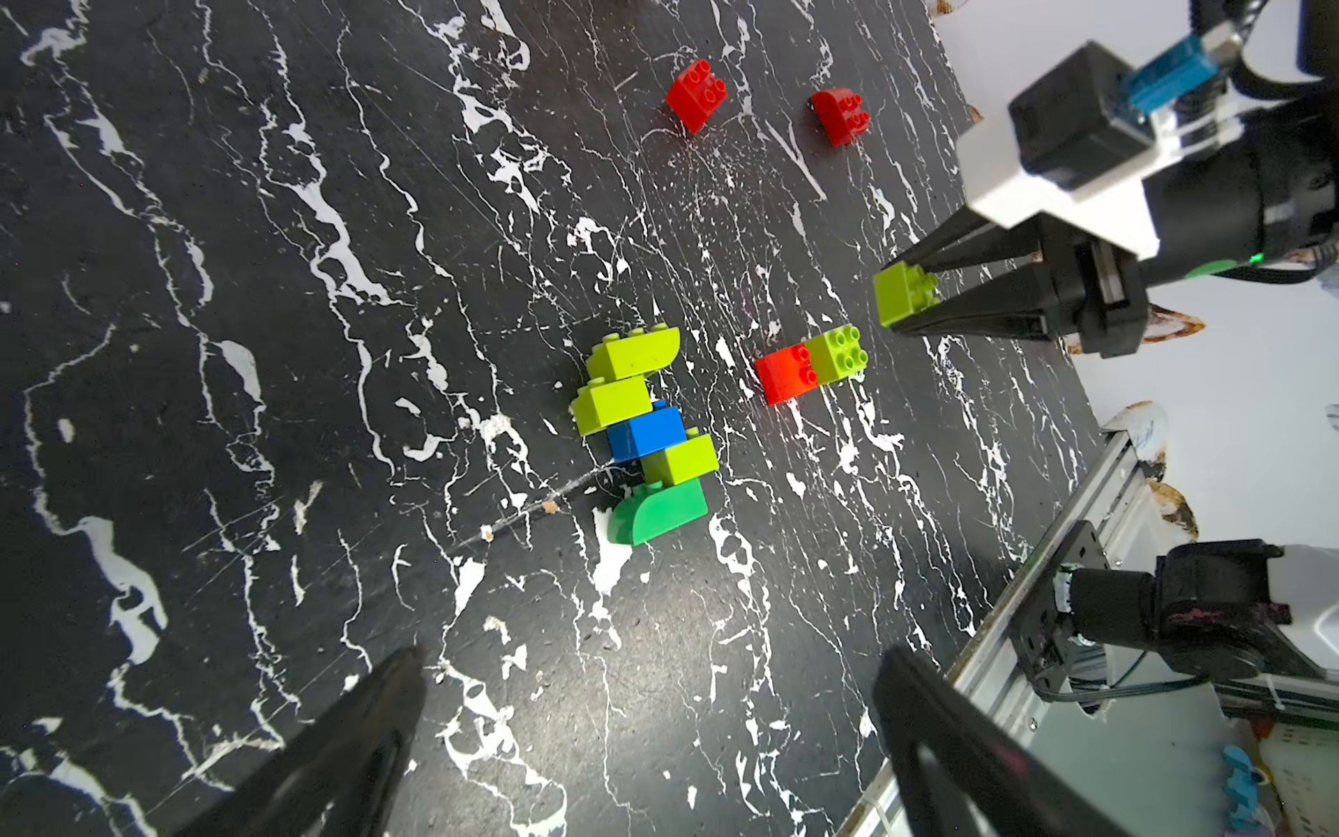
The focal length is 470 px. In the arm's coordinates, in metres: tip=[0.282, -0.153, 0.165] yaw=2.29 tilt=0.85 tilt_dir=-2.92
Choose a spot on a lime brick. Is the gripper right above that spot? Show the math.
Lime brick: pixel (630, 356)
Spot straight below the gripper: (503, 598)
Error right in the image ≈ 0.049 m
Error up in the image ≈ 0.112 m
Image right, in the arm's axes = (cos(yaw), sin(yaw)) = (cos(2.29), sin(2.29)) = (-0.659, 0.752)
Image up, in the arm's axes = (-sin(yaw), cos(yaw)) = (-0.752, -0.659)
Move = error right × image right + error up × image up = 0.049 × (-0.659, 0.752) + 0.112 × (-0.752, -0.659) = (-0.117, -0.037) m
New position = tip + move = (0.282, -0.153) + (-0.117, -0.037) = (0.165, -0.190) m
Length of the move = √((-0.117)² + (-0.037)²) = 0.123 m
Lined up (within 0.02 m)? 0.123 ≥ 0.02, so no
